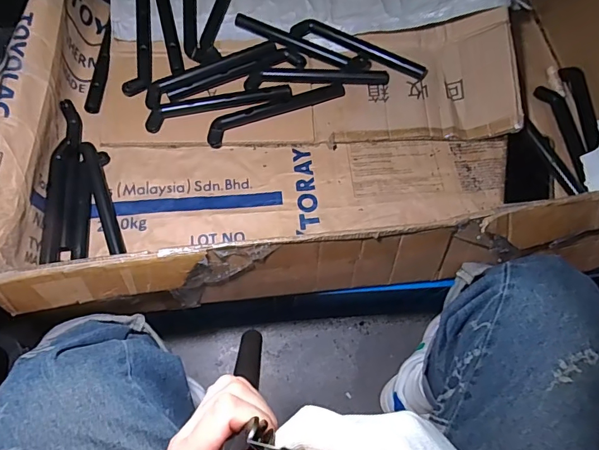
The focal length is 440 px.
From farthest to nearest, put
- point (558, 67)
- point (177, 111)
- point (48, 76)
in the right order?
point (558, 67) → point (177, 111) → point (48, 76)

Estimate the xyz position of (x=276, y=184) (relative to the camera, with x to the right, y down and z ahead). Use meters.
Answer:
(-0.039, -0.065, 0.709)

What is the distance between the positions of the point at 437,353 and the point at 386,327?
0.31 meters

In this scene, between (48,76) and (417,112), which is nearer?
(48,76)

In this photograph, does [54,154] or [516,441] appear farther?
[54,154]

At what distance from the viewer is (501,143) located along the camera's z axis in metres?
0.75

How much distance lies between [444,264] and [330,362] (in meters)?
0.32

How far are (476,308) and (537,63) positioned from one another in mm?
570

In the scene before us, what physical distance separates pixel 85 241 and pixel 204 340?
308 mm

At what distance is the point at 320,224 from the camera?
686mm

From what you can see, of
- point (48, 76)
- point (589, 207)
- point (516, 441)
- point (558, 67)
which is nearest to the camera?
point (516, 441)

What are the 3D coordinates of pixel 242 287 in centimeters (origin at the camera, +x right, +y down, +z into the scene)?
(-7.9, 8.6, 60.9)

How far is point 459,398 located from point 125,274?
39.9 centimetres

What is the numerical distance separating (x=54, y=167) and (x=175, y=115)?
200 mm

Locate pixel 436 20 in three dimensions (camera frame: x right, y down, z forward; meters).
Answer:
(0.231, -0.346, 0.743)

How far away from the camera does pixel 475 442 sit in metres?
0.44

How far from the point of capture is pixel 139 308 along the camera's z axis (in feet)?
2.01

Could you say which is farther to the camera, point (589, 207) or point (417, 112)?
point (417, 112)

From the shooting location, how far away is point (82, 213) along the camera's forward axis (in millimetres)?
658

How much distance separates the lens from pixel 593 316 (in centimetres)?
41.5

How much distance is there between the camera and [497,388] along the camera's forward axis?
426 millimetres

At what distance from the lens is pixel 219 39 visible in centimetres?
76.1

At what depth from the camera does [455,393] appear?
471 mm
